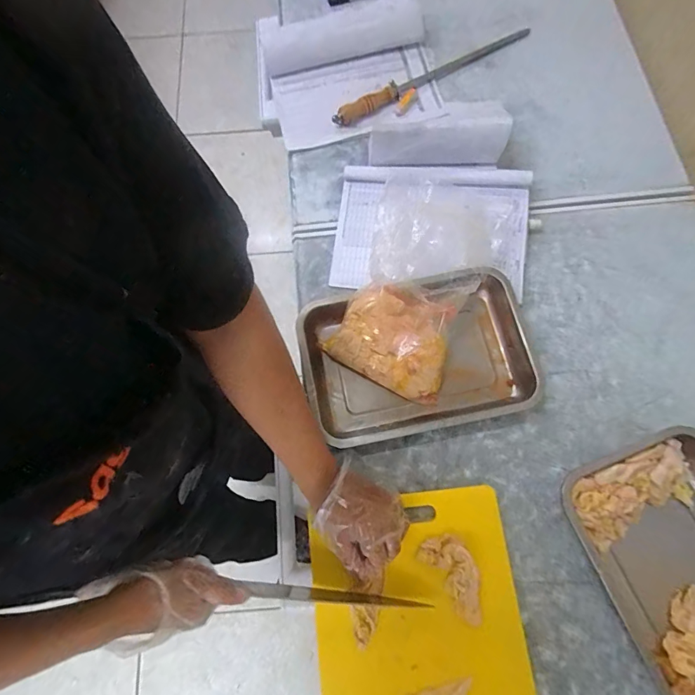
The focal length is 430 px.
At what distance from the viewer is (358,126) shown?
0.761m

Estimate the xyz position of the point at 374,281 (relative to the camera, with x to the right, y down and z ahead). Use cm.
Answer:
(3.9, -9.4, 61.5)

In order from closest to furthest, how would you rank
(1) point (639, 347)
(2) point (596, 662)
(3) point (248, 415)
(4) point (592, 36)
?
(3) point (248, 415) < (2) point (596, 662) < (1) point (639, 347) < (4) point (592, 36)

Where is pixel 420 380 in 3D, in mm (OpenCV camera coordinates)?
(98, 45, 579)

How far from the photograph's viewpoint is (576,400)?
2.016 feet

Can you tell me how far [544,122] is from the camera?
0.806 metres

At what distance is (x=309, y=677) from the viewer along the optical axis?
1223mm

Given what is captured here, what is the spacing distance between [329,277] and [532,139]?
0.487 meters

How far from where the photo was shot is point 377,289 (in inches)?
23.73

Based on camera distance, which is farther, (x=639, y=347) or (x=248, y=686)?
(x=248, y=686)

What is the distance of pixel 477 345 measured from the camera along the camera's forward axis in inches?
25.79

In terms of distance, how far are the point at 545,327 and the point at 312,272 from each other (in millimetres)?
372

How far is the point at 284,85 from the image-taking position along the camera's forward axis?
2.680 ft

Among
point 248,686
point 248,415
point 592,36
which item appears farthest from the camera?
point 248,686

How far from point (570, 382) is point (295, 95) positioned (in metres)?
0.700

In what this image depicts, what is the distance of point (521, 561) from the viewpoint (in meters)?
0.548

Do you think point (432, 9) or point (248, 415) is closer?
point (248, 415)

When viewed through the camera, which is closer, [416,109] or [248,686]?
[416,109]

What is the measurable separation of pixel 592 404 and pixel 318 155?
607 millimetres

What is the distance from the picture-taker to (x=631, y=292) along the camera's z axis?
67.5cm

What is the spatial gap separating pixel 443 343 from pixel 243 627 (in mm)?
1177

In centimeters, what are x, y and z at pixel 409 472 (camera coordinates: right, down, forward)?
(8.5, 17.0, 58.6)

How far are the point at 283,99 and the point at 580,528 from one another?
85.2 centimetres
